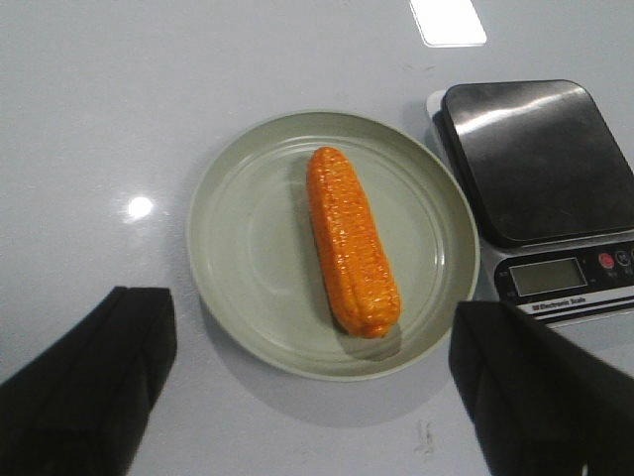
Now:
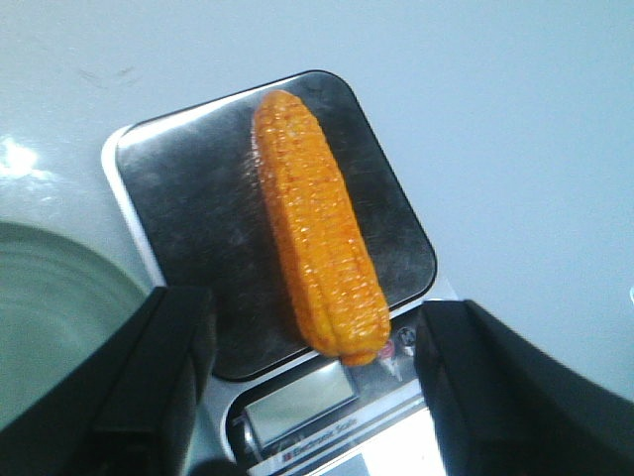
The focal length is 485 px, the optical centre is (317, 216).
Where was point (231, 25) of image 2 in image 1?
[491, 53]
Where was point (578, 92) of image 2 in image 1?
out of view
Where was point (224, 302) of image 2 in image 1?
[504, 194]
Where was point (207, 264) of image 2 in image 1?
[493, 169]
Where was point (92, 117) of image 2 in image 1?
[403, 87]
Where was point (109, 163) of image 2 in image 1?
[433, 102]
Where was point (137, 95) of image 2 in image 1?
[430, 81]
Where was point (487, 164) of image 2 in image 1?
out of view
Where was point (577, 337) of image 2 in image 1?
out of view
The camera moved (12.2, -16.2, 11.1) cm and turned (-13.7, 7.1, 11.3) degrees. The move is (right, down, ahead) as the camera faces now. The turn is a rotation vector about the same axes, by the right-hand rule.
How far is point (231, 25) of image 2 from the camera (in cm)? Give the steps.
Match in image 1: (491, 53)
Lens distortion: small
With the camera's turn undone = (491, 53) rotated by (13.7, -7.1, -11.3) degrees = (393, -111)
Disparity in x = 393 - 231 = 162 px
Pixels from centre = 393 - 317 = 76 px
Depth = (focal length * move right - pixels from centre * move ahead) / disparity = (485 * 12.2 - 76 * 11.1) / 162 = (5917 - 843.6) / 162 = 5073.4 / 162 = 31.3 cm
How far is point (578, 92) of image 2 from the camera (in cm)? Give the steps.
Match in image 1: out of view, so can't triangulate
Depth ~ 36.2 cm
